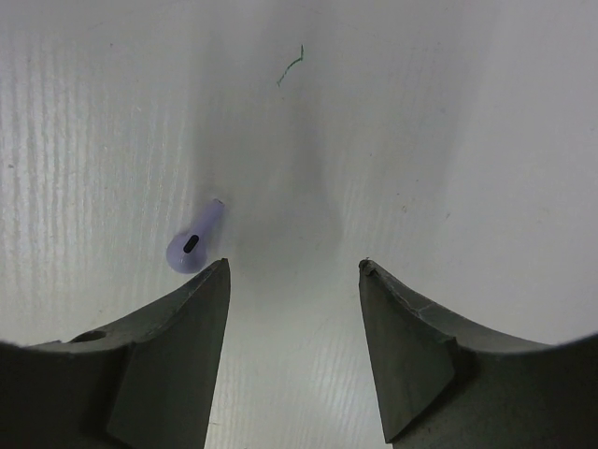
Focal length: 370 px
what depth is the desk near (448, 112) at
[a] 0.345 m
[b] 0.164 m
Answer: b
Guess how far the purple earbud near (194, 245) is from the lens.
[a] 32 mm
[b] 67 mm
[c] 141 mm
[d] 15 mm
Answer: c
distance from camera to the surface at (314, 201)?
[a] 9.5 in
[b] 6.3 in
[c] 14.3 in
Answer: b
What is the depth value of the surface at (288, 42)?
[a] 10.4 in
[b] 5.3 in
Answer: b
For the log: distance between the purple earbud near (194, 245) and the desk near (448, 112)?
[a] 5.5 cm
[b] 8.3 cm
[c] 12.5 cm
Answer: c
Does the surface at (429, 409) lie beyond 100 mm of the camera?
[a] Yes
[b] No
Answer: b
